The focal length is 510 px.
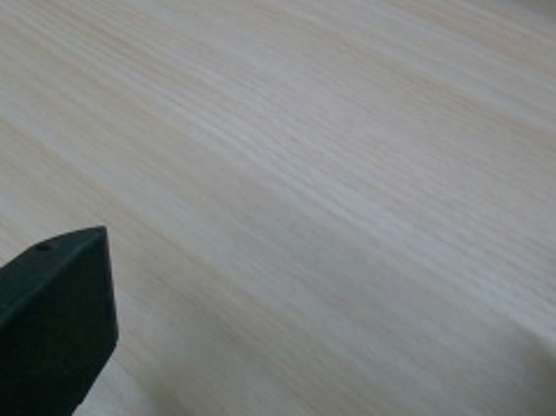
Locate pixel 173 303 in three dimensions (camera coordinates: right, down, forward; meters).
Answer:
(-0.023, 0.022, 0.116)

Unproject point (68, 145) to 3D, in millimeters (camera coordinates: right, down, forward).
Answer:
(-58, -17, 143)

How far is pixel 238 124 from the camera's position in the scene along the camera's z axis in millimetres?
141

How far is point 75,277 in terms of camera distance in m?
0.08

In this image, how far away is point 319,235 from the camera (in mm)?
121

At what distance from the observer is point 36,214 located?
13.2 cm

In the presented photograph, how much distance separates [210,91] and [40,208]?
0.06 m

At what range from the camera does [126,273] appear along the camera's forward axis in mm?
121

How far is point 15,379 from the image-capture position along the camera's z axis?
0.06 metres

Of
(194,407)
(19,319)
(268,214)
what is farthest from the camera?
(268,214)

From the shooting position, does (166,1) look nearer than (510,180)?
No

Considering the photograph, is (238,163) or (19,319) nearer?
(19,319)

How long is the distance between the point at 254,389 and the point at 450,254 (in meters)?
0.05

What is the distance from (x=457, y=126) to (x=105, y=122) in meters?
0.10

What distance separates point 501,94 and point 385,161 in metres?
0.04

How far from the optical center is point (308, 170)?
0.13 metres

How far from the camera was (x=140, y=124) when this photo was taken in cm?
14.4

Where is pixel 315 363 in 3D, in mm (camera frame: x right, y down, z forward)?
(8, 33, 105)

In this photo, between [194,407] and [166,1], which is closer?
[194,407]

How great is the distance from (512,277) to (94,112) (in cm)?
12.0

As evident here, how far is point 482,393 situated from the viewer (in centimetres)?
9.9

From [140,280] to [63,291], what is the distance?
47 mm

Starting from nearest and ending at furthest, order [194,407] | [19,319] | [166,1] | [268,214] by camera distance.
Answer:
[19,319]
[194,407]
[268,214]
[166,1]
